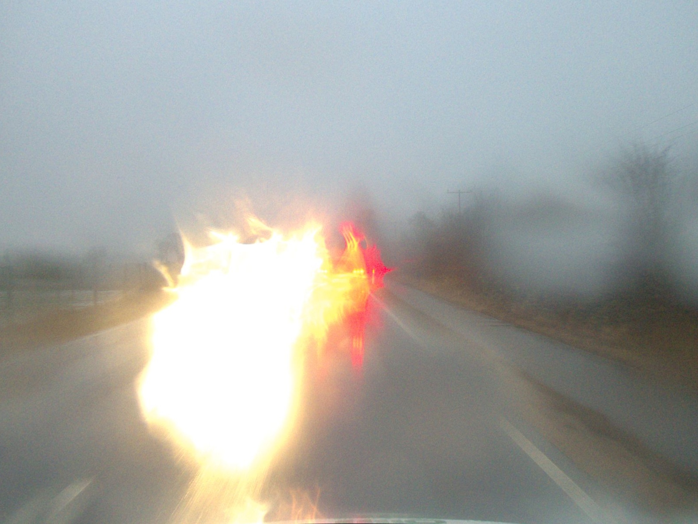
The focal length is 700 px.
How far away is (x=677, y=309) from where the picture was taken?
46.3ft

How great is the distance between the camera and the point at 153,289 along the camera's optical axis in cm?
3593

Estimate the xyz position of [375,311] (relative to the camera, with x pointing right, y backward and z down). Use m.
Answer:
(0.79, -21.10, 1.40)

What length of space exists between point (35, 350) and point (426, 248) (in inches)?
1735

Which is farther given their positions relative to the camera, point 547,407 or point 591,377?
point 591,377

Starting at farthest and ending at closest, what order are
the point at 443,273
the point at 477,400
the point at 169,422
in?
the point at 443,273
the point at 477,400
the point at 169,422

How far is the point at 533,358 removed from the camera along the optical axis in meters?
12.3

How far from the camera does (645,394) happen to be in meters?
8.97

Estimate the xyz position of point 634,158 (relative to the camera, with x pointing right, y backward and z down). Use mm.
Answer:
(10217, -25159, -3534)

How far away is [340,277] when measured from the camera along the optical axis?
21.1 m

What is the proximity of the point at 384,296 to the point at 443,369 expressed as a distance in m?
10.9

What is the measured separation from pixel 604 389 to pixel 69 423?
258 inches

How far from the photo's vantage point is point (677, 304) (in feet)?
45.8

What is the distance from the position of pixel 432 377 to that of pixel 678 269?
8.52m

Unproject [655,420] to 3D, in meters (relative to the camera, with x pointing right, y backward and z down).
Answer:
(3.34, -7.65, 1.64)

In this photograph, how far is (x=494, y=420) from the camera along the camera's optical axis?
7.13 metres

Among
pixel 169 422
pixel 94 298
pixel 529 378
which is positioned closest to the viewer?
pixel 169 422

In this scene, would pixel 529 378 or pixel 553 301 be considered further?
pixel 553 301

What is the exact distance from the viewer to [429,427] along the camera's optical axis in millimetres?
6498

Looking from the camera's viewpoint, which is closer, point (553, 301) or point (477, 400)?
point (477, 400)

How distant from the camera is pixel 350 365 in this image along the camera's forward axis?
2104 cm

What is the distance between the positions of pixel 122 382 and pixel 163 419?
2.39m

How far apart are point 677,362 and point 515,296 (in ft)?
42.7
